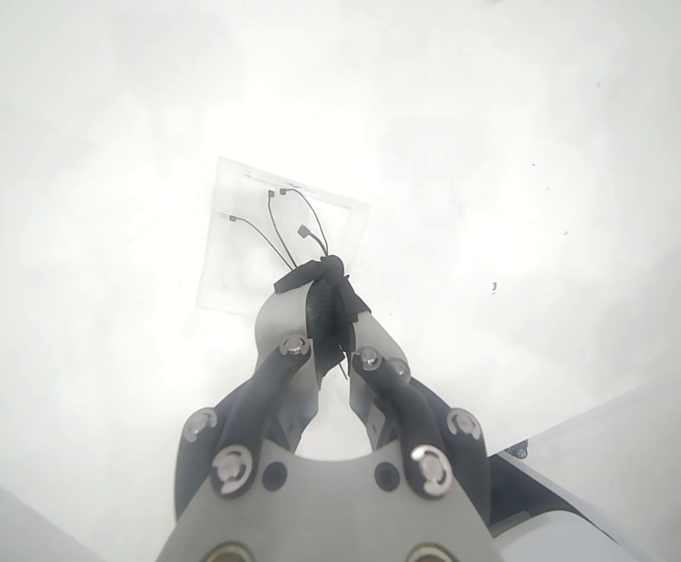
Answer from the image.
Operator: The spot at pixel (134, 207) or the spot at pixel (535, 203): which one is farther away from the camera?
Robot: spot at pixel (535, 203)
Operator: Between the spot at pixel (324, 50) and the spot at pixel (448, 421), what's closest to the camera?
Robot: spot at pixel (448, 421)
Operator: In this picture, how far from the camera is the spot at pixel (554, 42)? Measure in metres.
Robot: 0.200
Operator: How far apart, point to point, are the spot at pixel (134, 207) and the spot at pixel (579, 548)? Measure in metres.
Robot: 0.535
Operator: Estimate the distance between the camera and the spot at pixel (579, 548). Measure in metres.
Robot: 0.277
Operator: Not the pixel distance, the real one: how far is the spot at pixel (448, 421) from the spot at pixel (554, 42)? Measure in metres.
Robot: 0.277
